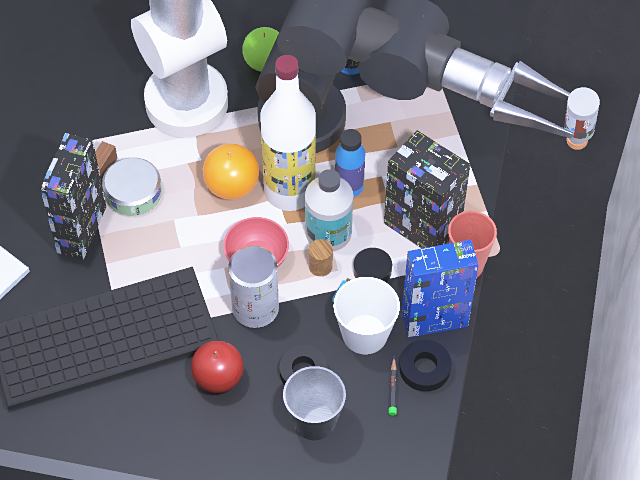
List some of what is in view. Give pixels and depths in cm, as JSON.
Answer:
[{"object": "cylinder", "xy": [373, 264], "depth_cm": 228.4}, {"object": "bottle", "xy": [288, 139], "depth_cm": 220.1}]

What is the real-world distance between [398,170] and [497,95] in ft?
0.570

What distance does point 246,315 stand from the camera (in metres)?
2.223

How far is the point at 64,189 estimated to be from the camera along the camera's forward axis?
2.168 meters

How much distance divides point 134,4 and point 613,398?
970 mm

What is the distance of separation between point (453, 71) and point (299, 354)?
1.463 feet

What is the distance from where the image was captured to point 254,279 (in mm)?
2155

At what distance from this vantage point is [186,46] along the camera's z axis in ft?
7.440

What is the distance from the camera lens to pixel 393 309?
7.225ft

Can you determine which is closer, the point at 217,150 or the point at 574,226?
the point at 217,150

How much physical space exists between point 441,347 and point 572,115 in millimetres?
364

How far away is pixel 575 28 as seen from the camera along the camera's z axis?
139.07 inches

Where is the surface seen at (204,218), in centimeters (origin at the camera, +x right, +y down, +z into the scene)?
(-16.9, -3.1, 234.9)

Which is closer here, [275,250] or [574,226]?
[275,250]

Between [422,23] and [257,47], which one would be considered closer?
[422,23]

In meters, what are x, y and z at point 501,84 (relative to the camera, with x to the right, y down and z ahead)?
(0.250, -0.214, 2.217)

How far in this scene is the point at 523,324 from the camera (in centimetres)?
314.6

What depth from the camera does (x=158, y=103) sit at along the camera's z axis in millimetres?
2414
